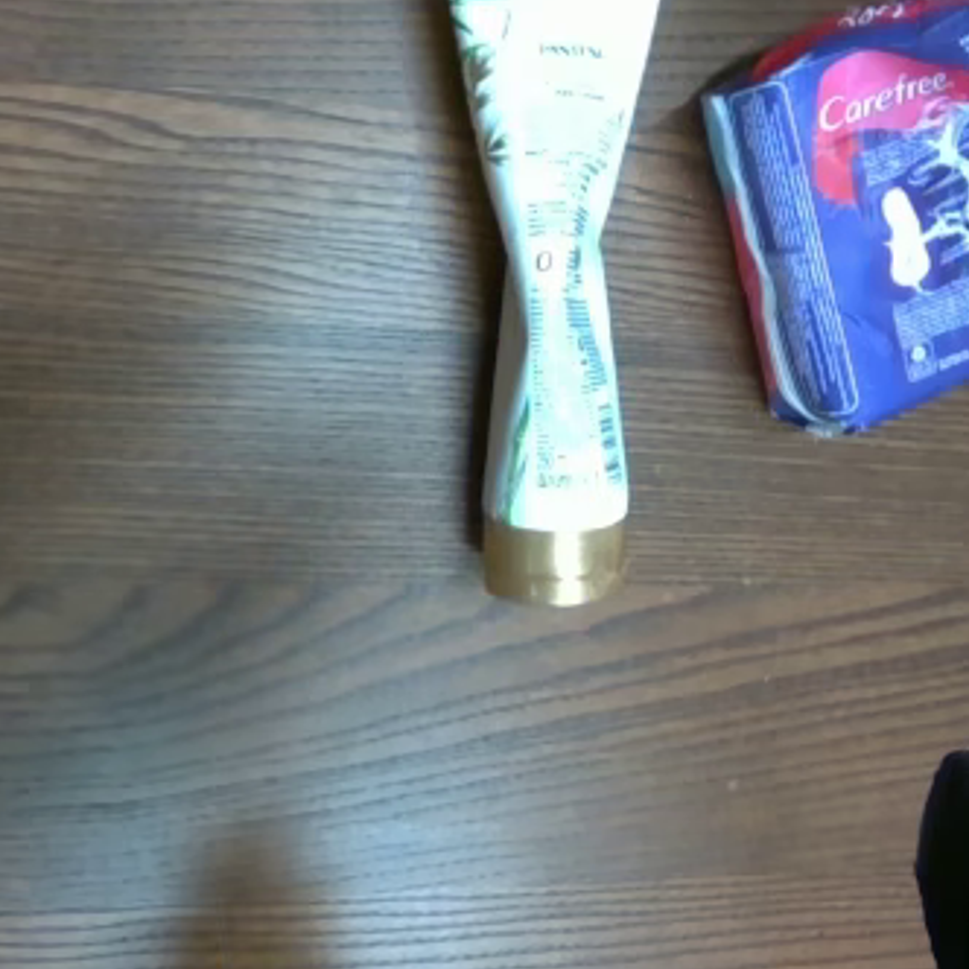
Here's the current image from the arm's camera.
sideways and up-down fingertip shift to the white Pantene tube (millimetres) = right 43 / up 74
approach-axis distance from the jaw tips to the white Pantene tube (millimetres) = 245
